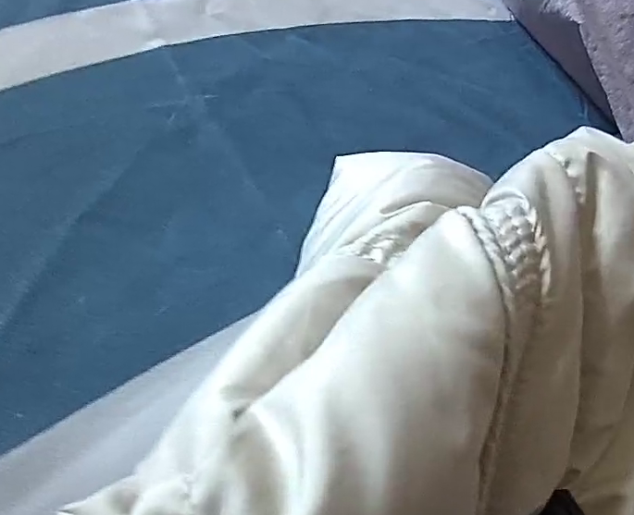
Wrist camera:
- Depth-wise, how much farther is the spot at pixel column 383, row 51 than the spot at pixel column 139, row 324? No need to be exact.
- Roughly 10 cm.
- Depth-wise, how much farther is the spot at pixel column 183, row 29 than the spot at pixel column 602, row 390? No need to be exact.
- Roughly 9 cm.
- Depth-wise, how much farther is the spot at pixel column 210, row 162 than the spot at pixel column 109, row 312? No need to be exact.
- Roughly 3 cm.
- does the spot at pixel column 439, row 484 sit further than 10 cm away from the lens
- Nope.
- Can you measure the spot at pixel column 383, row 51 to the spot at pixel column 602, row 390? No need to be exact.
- Around 19 cm.
